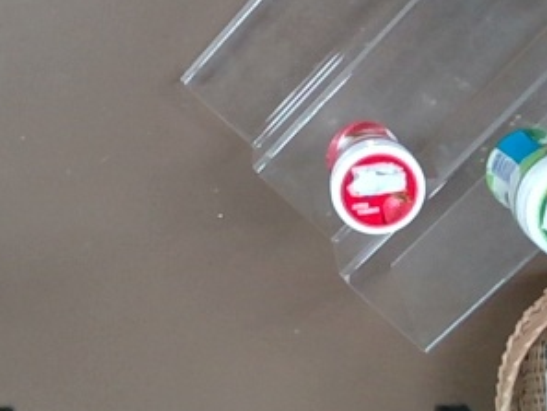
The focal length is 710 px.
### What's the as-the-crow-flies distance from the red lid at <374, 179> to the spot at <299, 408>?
~12.4 in.

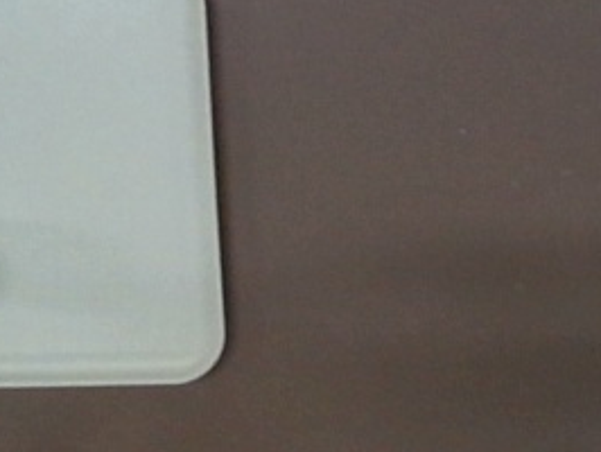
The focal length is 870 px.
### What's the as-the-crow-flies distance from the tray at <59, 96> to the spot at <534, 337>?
~13.1 in.

